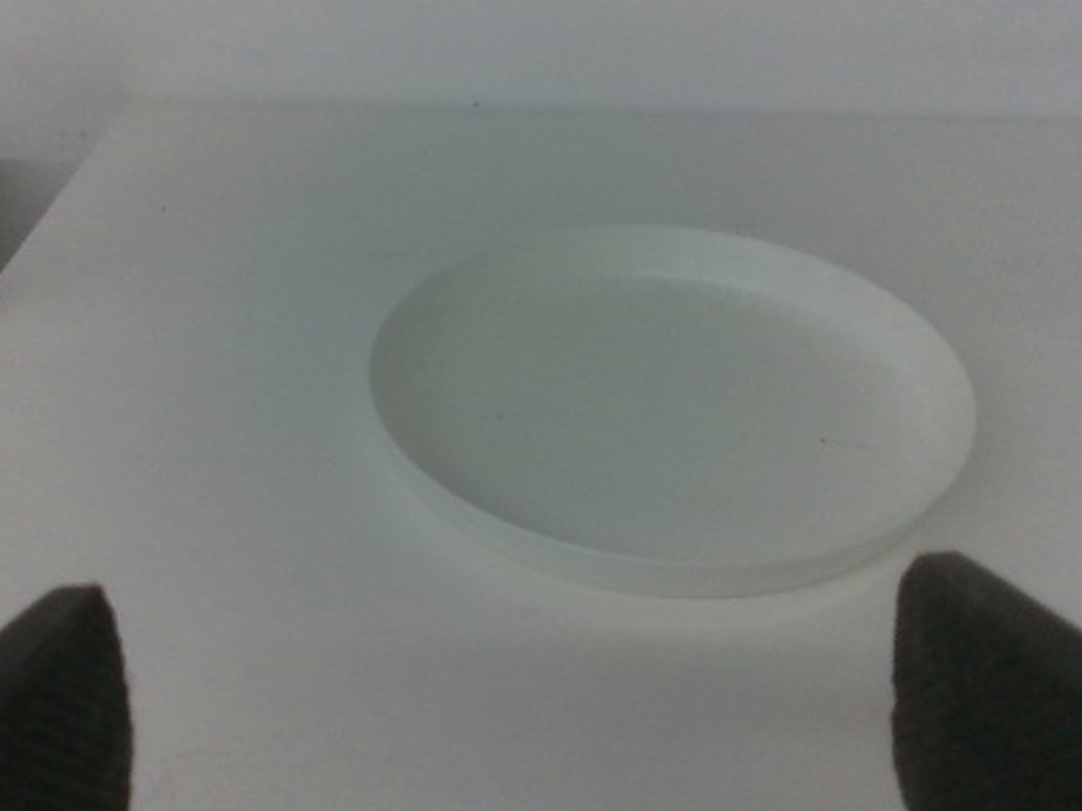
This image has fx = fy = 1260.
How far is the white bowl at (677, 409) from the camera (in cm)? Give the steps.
Actual span ≈ 18.0 cm
Edges: (378, 411), (974, 411)
Apparent span = 974 − 378 = 596 px
Distance = focal length × actual span ÷ apparent span = 1260 × 18.0 ÷ 596 = 38.1 cm
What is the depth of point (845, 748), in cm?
29.1
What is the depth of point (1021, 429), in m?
0.399
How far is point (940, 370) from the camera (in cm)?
39.9
